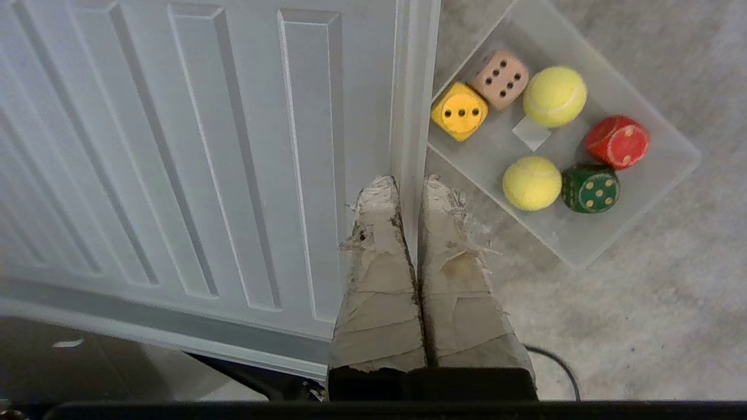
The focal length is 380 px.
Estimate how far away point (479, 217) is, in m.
0.488
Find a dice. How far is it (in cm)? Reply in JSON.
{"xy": [460, 111], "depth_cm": 40.9}
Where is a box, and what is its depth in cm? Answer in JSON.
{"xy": [671, 169], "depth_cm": 39.7}
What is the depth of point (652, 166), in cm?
41.0
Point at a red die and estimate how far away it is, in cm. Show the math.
Pixel: (616, 141)
Edges: (593, 127), (643, 156)
Apparent span = sqrt((643 - 593)^2 + (156 - 127)^2) = 58 px
Real span ≈ 6.1 cm
Depth = focal length * real span / apparent span = 380 * 6.1 / 58 = 40.0 cm
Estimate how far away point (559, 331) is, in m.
0.533
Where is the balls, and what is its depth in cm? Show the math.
Pixel: (554, 96)
Edges: (532, 78), (578, 115)
Apparent span = sqrt((578 - 532)^2 + (115 - 78)^2) = 59 px
Real span ≈ 6.1 cm
Depth = focal length * real span / apparent span = 380 * 6.1 / 59 = 39.3 cm
